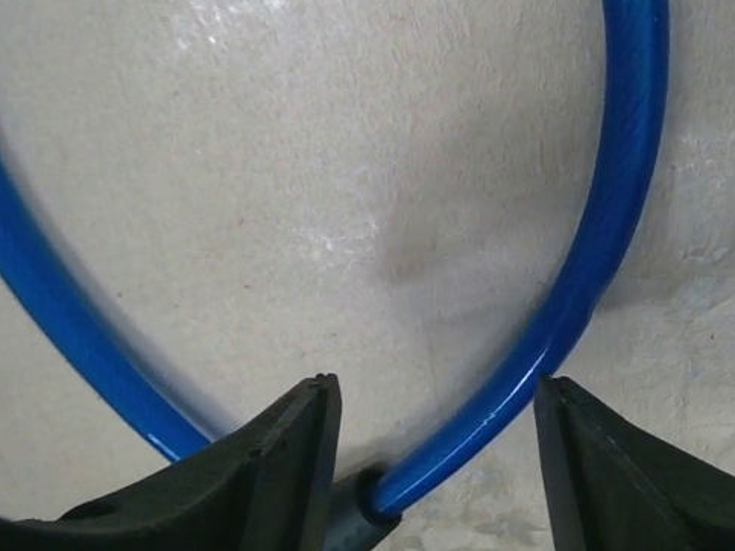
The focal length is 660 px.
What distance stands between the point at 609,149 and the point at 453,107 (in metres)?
0.035

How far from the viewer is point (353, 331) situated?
183 millimetres

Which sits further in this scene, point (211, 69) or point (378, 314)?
point (378, 314)

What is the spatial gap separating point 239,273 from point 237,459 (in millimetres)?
95

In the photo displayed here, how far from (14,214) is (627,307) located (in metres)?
0.162

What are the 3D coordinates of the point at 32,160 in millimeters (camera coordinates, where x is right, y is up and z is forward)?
(-86, 30, 181)

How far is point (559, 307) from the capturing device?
0.513 ft

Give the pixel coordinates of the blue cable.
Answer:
(620, 201)

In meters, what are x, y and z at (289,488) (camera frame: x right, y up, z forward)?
(-0.011, -0.030, 0.096)

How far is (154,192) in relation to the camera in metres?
0.176

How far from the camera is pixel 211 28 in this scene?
0.150 metres

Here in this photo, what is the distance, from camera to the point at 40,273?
0.626ft

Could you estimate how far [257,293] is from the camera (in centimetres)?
18.5

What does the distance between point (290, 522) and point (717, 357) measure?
12.1 cm

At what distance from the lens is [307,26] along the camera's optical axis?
0.144 m

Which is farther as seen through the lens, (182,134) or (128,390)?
(128,390)

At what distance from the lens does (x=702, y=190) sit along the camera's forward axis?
0.453 ft
